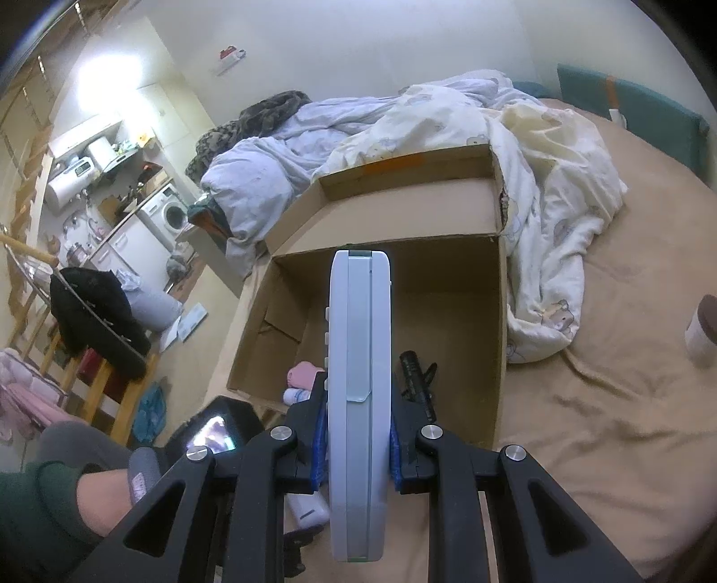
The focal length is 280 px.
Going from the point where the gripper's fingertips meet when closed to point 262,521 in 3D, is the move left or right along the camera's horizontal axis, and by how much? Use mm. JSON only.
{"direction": "left", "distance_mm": 22}

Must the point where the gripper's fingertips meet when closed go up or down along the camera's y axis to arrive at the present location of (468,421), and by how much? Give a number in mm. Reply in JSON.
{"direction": "down", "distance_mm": 77}

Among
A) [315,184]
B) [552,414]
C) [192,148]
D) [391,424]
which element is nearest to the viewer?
[391,424]

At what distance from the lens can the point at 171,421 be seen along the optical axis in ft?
3.627

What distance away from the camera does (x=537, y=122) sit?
322 millimetres

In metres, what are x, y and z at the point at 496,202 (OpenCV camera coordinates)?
(0.152, -0.118, 0.257)

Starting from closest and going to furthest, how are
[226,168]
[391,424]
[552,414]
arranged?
[391,424], [552,414], [226,168]

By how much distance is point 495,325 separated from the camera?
0.932 feet

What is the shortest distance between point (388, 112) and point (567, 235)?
397 mm

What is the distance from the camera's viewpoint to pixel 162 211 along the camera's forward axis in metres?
2.262

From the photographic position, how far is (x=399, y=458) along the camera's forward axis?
73 millimetres

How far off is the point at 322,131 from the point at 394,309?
30.12 inches

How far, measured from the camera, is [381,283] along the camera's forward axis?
0.314 ft

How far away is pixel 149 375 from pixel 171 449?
146.4 centimetres

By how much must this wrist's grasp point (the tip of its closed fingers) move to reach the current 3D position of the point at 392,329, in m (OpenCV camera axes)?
(0.044, -0.013, 0.216)

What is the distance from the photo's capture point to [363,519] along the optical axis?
77 mm

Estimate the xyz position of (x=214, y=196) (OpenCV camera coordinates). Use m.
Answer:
(-0.338, -0.273, 0.552)

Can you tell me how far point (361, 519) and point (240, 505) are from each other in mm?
49

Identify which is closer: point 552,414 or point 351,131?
point 552,414

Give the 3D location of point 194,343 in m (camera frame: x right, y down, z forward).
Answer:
(-0.982, 0.196, 1.459)

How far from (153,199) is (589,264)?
129.79 inches

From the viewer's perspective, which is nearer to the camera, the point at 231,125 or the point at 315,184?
the point at 315,184

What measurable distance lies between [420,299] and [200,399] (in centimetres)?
121.9

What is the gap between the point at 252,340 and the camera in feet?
1.077

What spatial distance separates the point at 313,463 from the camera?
0.070m

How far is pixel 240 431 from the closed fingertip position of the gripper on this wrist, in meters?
0.091

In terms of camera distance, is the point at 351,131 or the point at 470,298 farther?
the point at 351,131
